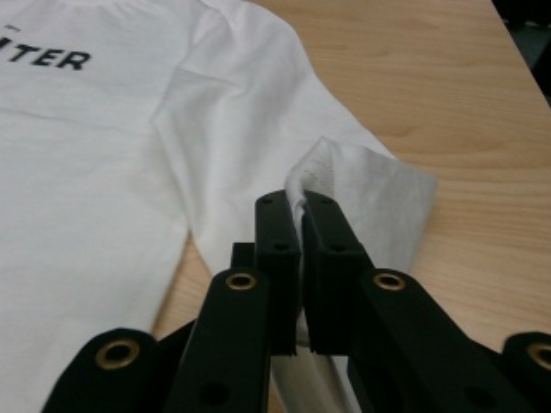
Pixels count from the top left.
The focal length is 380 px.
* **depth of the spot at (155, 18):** 313mm
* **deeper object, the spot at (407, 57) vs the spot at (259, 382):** the spot at (407, 57)
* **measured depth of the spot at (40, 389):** 117mm
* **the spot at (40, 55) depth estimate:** 256mm
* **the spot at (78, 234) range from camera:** 159mm
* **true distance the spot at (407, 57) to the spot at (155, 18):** 210mm
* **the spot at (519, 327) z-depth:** 149mm
